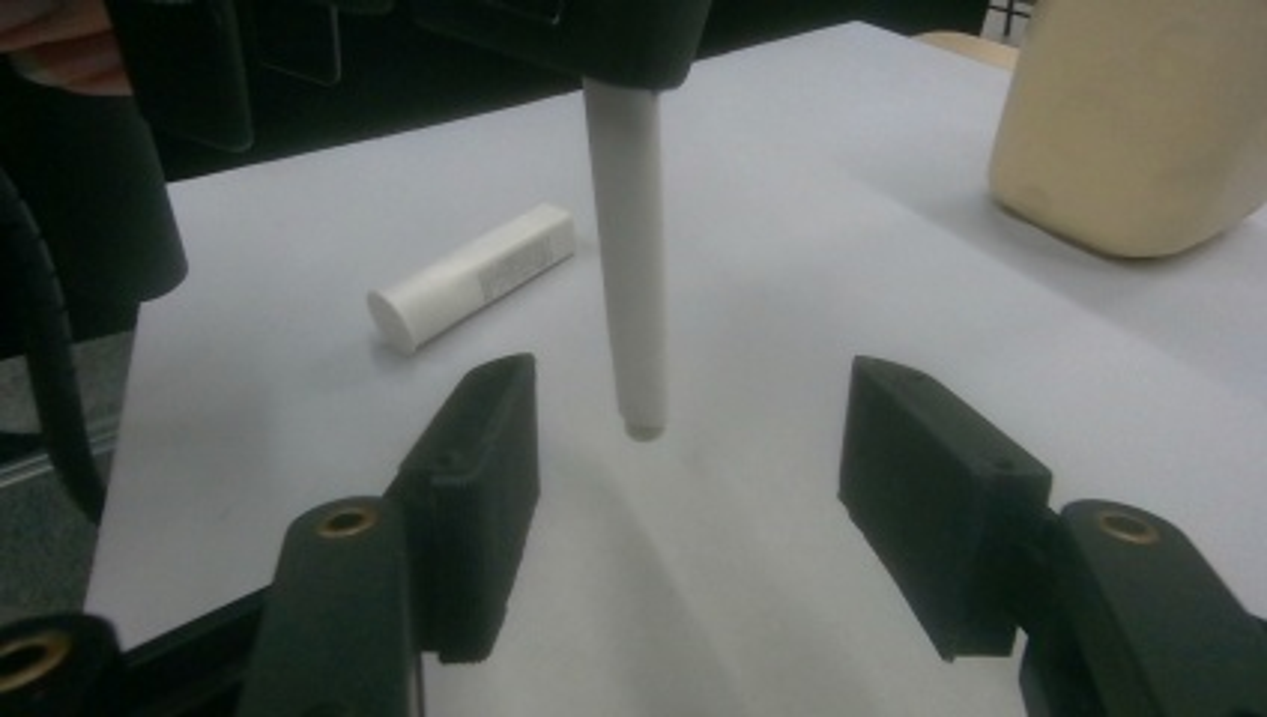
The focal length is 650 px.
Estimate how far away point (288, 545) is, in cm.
6.1
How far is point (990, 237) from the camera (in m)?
0.27
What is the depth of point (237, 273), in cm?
29.9
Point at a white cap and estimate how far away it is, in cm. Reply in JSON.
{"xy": [470, 276], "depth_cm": 25.2}
